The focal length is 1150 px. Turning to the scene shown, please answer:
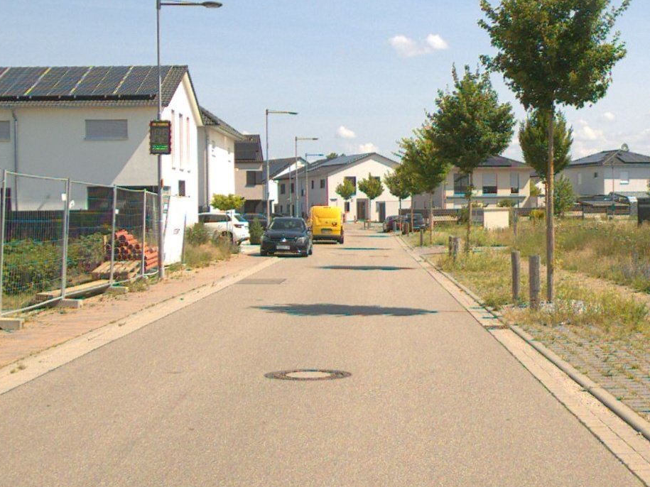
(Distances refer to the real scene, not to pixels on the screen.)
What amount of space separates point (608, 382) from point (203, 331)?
673 cm

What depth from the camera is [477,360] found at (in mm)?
12261

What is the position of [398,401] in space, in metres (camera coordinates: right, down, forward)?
(0.61, 1.26, 9.62)

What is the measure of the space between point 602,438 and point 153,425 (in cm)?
325

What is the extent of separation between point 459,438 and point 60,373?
16.4ft

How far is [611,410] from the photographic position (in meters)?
9.06

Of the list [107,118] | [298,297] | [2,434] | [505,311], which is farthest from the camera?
[107,118]

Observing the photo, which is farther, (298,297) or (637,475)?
(298,297)

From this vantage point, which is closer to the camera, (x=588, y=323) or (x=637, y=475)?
(x=637, y=475)

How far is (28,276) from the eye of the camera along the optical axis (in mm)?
38366

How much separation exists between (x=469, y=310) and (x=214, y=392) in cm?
934

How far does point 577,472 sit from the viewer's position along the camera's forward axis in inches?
274

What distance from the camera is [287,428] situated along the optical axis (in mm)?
8453

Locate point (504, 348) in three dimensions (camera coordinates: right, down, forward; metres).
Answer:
(2.12, 1.18, 13.43)

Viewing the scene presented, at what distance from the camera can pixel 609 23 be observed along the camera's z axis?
18.3m

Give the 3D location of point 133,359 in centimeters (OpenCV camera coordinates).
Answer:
(-205, 118, 1256)

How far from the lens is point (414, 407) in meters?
9.15

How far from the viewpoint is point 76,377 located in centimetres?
1117

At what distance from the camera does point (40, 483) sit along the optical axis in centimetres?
676

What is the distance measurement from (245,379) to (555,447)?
4055mm

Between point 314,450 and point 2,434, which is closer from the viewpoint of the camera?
point 314,450

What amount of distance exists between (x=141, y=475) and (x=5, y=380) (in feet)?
14.6

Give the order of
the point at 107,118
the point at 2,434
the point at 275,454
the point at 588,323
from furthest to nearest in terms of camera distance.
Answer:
1. the point at 107,118
2. the point at 588,323
3. the point at 2,434
4. the point at 275,454
